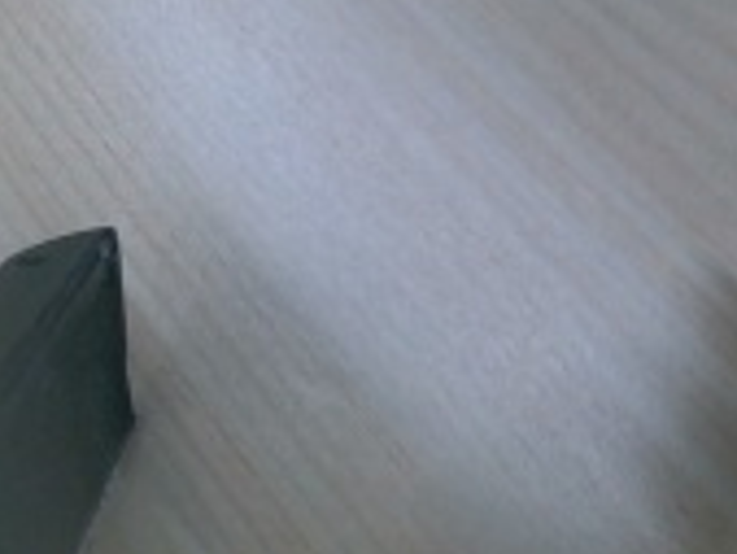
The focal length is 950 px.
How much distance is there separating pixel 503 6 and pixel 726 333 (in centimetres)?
4.9

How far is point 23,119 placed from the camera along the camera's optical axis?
0.117 m

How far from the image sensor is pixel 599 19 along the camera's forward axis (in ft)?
0.394

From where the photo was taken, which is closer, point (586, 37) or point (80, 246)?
point (80, 246)

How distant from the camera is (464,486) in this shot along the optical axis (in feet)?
0.351

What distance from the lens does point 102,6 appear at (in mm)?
121

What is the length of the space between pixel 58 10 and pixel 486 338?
0.225 ft

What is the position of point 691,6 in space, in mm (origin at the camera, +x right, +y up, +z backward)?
(42, 35, -121)

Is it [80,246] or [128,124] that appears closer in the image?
[80,246]

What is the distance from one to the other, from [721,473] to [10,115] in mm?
95

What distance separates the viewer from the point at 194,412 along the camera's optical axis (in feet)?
0.358

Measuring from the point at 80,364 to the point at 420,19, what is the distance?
0.065m

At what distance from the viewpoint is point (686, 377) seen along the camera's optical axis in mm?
110

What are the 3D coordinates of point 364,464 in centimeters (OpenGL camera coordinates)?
(0.0, -2.1, -10.8)

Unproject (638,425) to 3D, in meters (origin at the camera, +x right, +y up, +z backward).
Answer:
(0.031, -0.017, -0.109)

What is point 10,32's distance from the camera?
0.120m

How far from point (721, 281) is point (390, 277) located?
3.9 centimetres

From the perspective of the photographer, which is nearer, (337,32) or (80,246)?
(80,246)

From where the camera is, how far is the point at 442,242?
0.373ft

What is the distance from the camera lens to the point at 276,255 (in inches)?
4.46

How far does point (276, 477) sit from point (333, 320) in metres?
0.019
